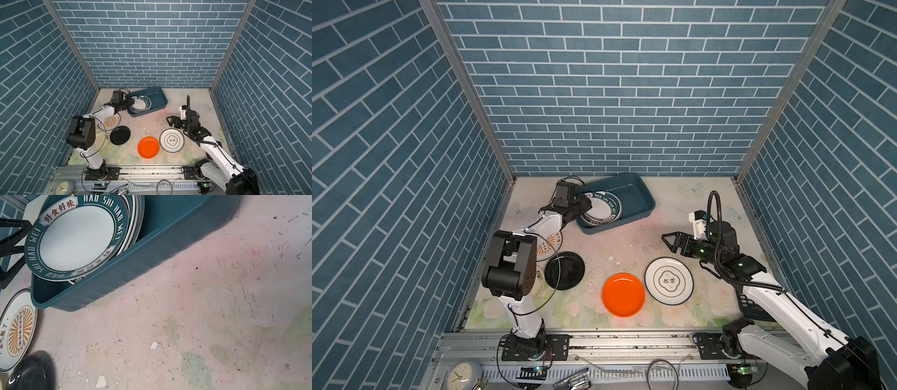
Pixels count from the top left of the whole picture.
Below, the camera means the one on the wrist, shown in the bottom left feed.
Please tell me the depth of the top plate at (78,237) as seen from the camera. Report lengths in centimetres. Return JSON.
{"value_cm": 41.5}
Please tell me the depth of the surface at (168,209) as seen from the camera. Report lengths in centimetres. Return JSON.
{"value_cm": 38.2}
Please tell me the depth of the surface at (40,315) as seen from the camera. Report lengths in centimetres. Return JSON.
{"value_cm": 50.1}
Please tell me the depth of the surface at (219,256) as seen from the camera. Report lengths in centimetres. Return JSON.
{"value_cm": 31.0}
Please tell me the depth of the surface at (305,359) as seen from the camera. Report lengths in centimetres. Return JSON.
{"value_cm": 22.8}
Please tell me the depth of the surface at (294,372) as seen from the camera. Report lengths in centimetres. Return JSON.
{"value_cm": 22.8}
